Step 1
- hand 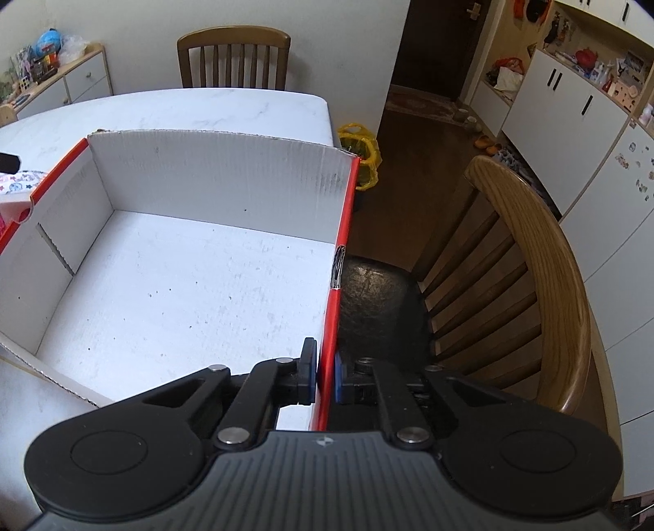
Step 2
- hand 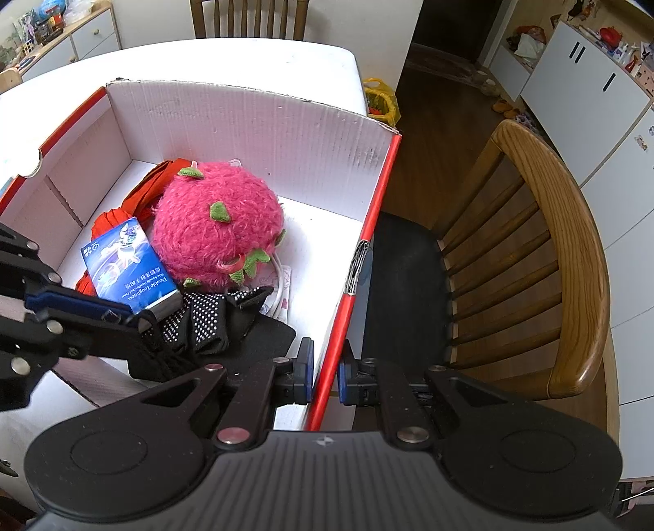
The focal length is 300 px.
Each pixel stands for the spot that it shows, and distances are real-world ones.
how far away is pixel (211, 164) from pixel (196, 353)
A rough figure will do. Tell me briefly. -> Best guess: 12 cm.
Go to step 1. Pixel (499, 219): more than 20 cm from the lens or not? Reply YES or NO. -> YES
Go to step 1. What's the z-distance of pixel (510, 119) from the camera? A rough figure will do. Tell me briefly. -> Depth: 181 cm.
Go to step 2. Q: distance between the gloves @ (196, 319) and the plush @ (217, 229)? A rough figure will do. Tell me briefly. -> I get 6 cm.
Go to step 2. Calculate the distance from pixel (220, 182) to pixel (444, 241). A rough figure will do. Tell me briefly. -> It comes to 58 cm.
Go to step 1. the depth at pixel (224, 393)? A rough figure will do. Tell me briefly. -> Looks like 8 cm.
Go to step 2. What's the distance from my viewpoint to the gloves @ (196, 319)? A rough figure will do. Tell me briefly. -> Close to 17 cm.
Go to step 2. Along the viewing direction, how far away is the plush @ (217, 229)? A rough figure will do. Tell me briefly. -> Somewhere near 17 cm.
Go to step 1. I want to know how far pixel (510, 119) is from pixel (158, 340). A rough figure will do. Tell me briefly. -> Roughly 251 cm in a straight line.
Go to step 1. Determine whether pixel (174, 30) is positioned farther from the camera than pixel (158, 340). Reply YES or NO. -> YES
